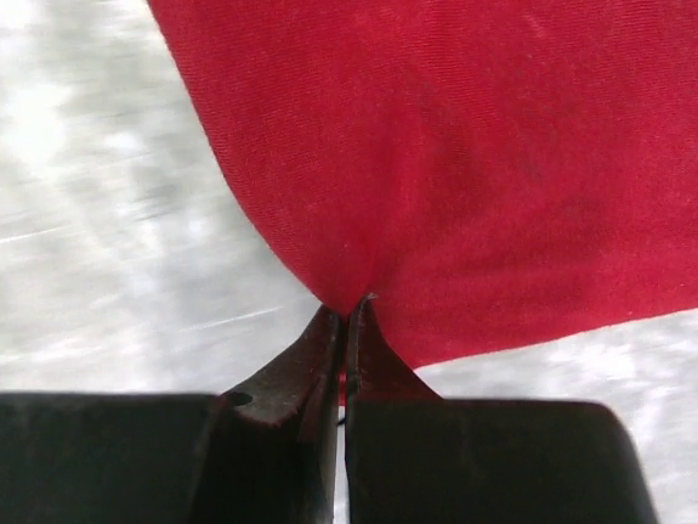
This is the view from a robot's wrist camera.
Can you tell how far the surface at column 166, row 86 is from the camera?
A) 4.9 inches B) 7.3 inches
A
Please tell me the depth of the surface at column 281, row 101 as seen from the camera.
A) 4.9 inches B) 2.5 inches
A
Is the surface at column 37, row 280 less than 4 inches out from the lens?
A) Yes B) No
B
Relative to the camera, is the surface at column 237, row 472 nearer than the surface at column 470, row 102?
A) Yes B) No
A
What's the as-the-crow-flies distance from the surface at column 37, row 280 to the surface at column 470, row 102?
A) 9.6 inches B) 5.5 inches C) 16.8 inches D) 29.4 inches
B
